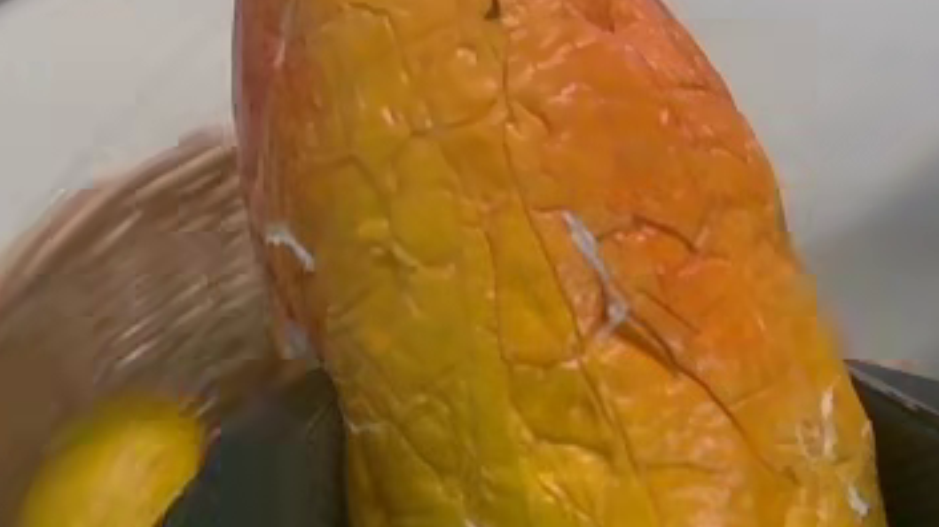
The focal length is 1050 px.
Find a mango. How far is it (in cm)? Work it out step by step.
Location: (557, 371)
Edge pixels: (346, 428), (822, 327)
Apparent span = √((822 − 346)² + (428 − 327)²) = 487 px
Physical span ≈ 3.7 cm
Depth = focal length × physical span ÷ apparent span = 1050 × 3.7 ÷ 487 = 8.0 cm
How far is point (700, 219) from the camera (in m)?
0.08
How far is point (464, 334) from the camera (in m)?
0.08
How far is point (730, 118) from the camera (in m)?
0.09
